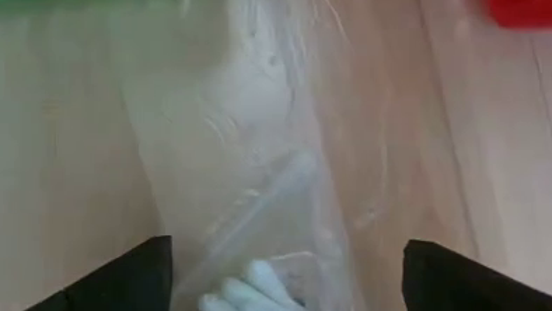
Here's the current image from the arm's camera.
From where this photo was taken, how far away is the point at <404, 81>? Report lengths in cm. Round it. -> About 12 centimeters.
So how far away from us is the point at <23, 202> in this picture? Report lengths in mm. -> Roughly 100 millimeters from the viewpoint.
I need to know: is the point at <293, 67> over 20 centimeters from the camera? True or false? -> False
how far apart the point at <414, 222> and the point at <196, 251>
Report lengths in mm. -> Just about 59 millimeters.
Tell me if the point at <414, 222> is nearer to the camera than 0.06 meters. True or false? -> False
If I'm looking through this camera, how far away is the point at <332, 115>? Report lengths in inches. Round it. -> 5 inches, roughly.
